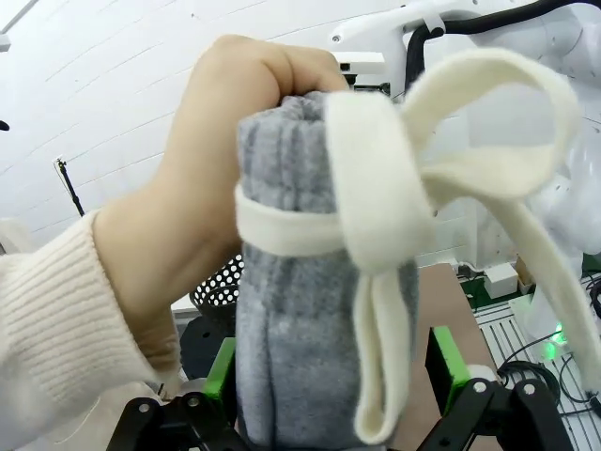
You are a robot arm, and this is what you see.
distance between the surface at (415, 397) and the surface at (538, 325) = 395 mm
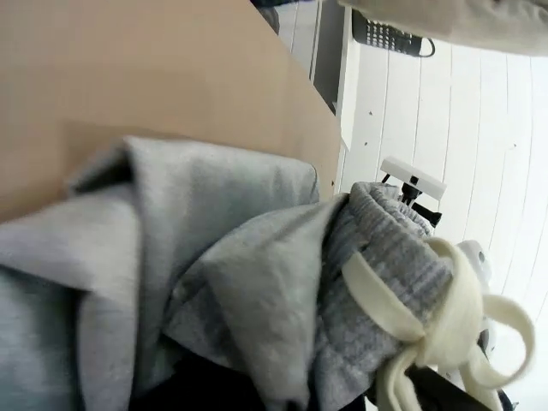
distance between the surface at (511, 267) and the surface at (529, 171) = 598 mm
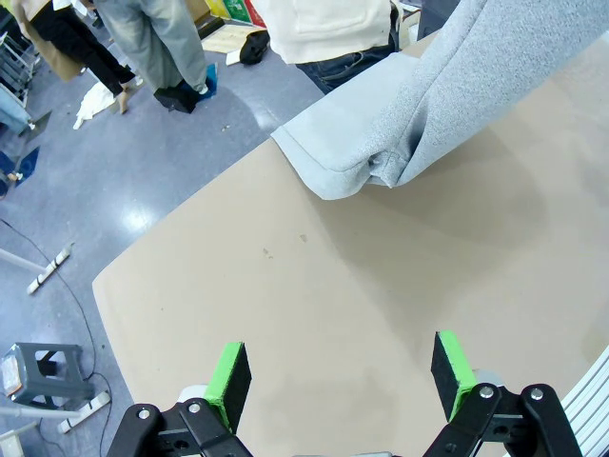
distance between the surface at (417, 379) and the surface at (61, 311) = 1987 mm
